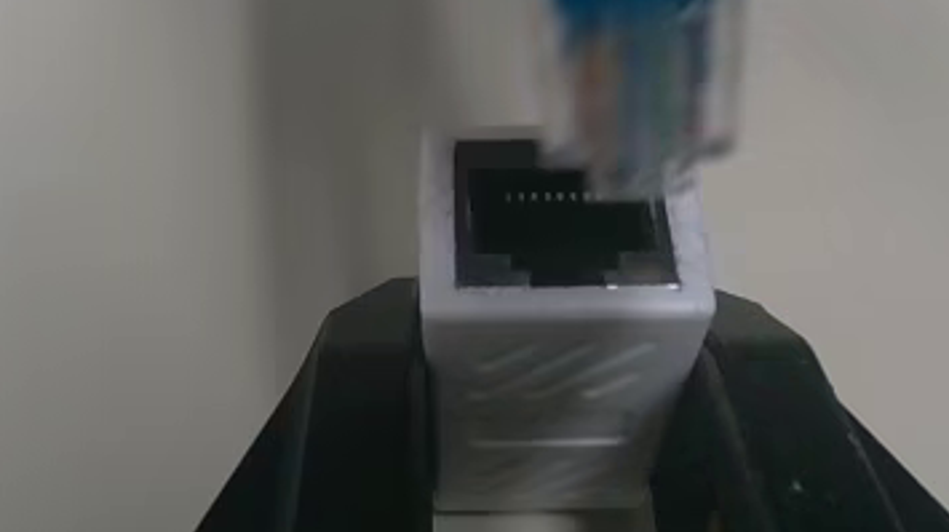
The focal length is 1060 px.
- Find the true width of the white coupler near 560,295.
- 20 mm
